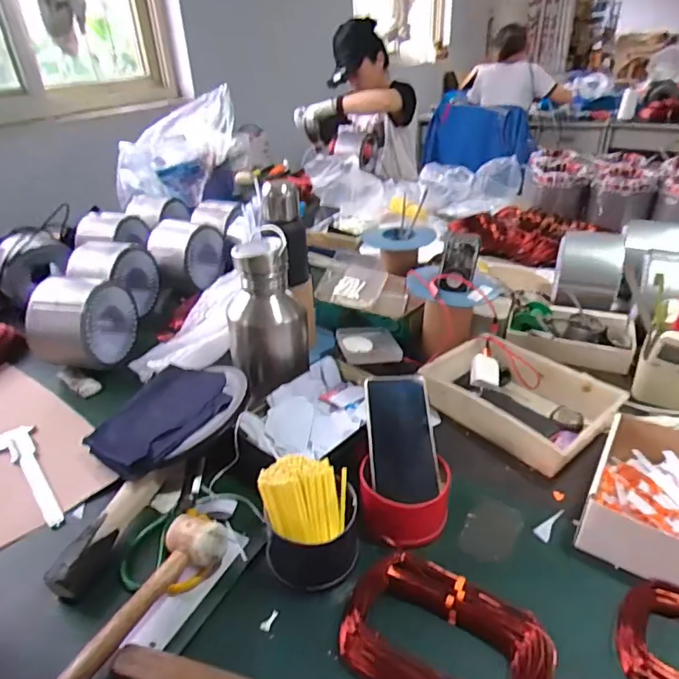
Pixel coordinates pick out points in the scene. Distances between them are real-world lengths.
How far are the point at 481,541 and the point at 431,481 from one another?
0.086 metres

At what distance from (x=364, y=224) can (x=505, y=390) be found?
65.6 centimetres

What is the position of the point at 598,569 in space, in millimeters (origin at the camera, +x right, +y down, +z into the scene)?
(279, 248, 535)

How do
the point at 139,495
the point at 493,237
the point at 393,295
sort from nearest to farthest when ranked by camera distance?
the point at 139,495 < the point at 393,295 < the point at 493,237

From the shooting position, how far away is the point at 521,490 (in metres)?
0.631

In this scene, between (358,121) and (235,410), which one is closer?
(235,410)

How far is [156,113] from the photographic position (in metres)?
2.409

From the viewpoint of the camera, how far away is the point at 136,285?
3.406 feet

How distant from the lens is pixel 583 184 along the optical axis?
1376 millimetres

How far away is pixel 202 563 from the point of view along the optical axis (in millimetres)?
507

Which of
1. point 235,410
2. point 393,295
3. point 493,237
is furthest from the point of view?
point 493,237

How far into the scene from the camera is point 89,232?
1155mm

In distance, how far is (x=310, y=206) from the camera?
5.286 ft

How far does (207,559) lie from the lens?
1.661ft

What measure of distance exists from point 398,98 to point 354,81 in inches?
10.80

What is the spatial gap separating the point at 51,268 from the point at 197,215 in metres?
0.355

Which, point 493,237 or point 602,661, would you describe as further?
point 493,237

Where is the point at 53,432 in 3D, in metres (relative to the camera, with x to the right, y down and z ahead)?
(-0.447, 0.145, 0.776)

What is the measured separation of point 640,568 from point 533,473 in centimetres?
16.2

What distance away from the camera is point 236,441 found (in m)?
0.628

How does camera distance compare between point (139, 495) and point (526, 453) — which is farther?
point (526, 453)

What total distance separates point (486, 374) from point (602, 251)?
394 mm

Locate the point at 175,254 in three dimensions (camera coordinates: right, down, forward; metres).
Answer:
(-0.377, -0.195, 1.144)
